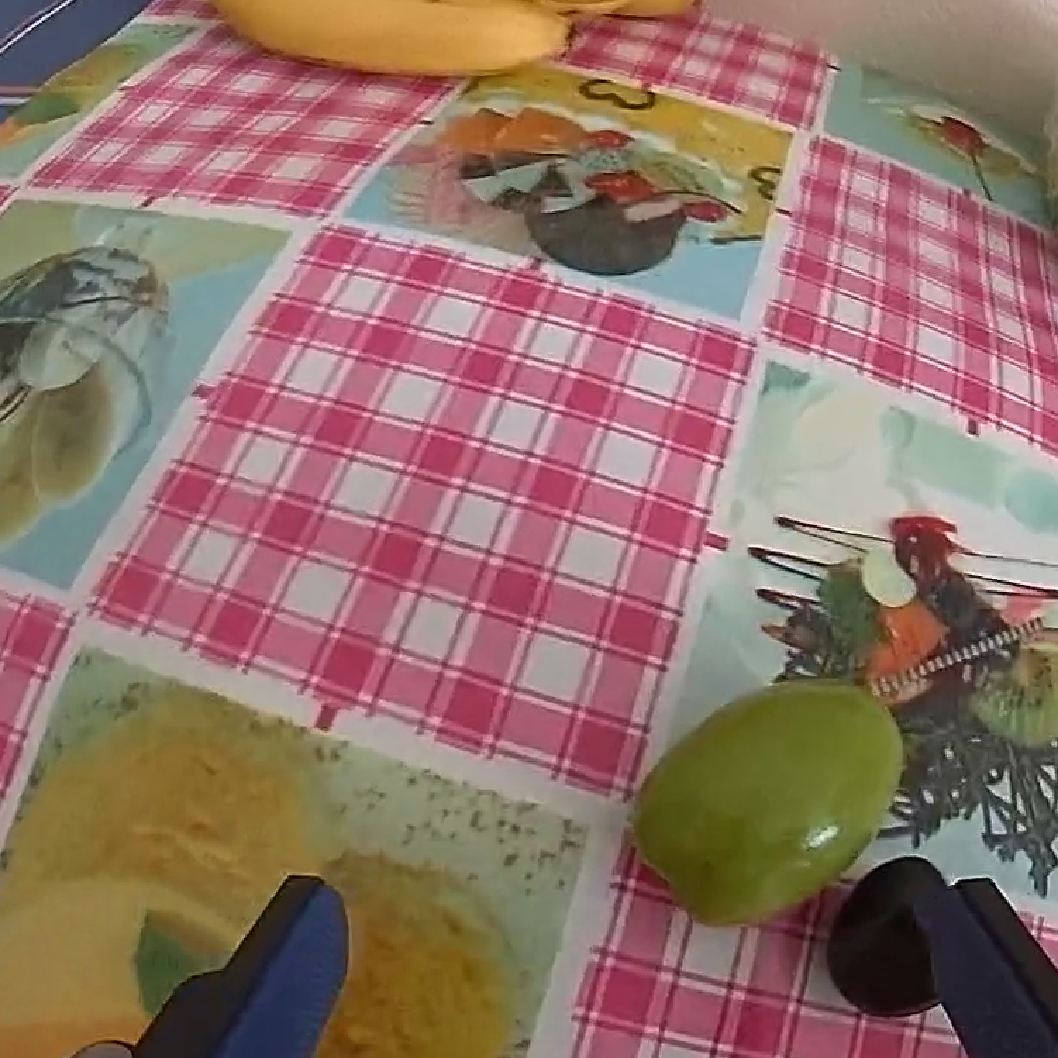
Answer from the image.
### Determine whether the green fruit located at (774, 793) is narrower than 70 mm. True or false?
True.

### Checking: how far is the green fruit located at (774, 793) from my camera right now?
I'd estimate 138 mm.

